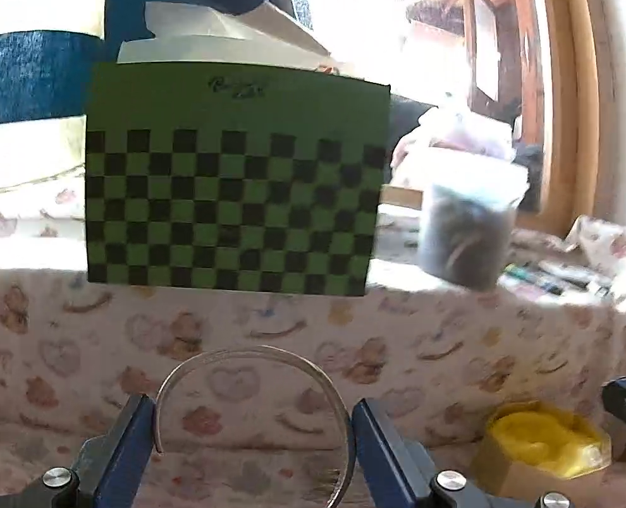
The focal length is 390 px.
Along the depth axis, pixel (348,342) lies beyond pixel (251,218) by 0.053 m.
Along the depth axis, pixel (405,263) lies beyond pixel (77,4) by 0.145 m.
The z-distance from the camera to pixel (78,353) is 0.230 m.
The distance between the lens and pixel (8,316) is 0.214 m.
Relative to the camera, pixel (367,151) sits at a depth of 0.215 m.
